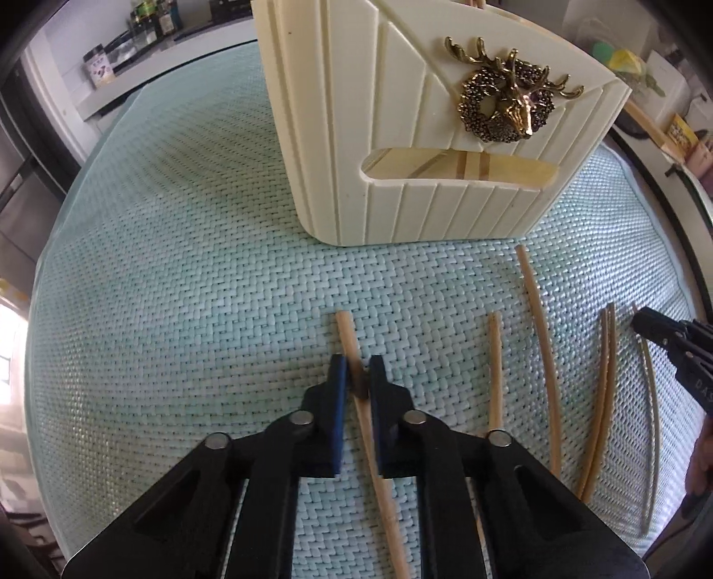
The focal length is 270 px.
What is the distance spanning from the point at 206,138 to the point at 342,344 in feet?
0.738

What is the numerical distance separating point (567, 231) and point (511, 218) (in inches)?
3.15

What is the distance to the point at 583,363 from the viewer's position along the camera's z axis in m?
0.122

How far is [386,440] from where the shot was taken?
2.70 inches

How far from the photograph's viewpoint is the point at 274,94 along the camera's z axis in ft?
0.238

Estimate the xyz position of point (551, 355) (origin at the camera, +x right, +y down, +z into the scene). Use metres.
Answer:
(0.107, 0.033, 0.119)

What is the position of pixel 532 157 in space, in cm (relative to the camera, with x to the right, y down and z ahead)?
(7.6, -5.8, 8.8)

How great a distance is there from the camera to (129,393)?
0.379 feet

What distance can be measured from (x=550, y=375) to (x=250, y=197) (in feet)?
0.691

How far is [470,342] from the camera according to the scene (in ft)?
0.425

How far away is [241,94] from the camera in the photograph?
9.17 inches

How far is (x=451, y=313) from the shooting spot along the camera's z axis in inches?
5.33

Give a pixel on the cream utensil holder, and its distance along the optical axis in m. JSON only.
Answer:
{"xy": [401, 134], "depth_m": 0.082}

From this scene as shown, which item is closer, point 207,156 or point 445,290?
point 445,290

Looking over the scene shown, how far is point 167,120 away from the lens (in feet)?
0.738

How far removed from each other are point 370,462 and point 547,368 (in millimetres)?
104

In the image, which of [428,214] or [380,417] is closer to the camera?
[380,417]

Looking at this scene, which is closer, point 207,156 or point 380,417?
point 380,417
